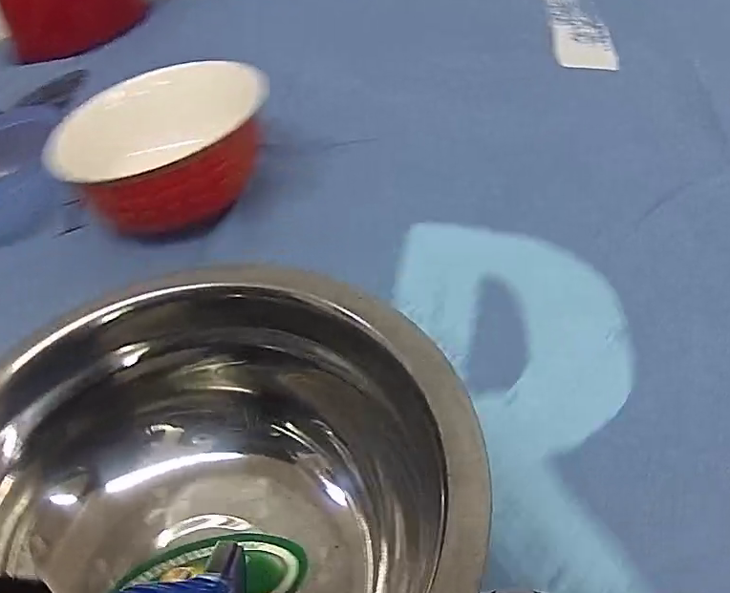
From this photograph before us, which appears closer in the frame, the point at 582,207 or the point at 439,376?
the point at 439,376

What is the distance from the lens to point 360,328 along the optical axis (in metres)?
0.154

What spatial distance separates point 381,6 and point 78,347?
17.62 inches

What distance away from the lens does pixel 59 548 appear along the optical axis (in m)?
0.160

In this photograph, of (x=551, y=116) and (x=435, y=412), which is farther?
(x=551, y=116)

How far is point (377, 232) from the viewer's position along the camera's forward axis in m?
0.324

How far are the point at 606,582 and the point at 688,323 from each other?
11.7 centimetres

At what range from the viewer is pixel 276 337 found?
6.66 inches

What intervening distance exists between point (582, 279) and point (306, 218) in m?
0.132

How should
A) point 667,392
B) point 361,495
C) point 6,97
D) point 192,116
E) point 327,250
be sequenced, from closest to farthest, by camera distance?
point 361,495 → point 667,392 → point 327,250 → point 192,116 → point 6,97

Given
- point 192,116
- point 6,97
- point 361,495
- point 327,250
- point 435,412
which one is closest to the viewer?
point 435,412

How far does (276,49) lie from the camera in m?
0.499

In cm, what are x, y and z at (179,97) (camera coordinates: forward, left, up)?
(36.7, 9.8, 10.9)

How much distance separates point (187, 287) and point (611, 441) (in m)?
0.149

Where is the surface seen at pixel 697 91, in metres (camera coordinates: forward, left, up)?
(0.396, -0.204, 0.132)

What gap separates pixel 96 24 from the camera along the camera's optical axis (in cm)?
57.2

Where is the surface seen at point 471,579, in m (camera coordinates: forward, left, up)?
(0.104, -0.017, -0.043)

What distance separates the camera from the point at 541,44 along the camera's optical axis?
45.7cm

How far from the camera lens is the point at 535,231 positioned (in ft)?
1.025

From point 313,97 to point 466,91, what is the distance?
9.3 centimetres

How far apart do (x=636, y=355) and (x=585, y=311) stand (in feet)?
0.096

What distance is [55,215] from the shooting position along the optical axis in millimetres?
380

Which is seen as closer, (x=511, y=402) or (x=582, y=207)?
(x=511, y=402)
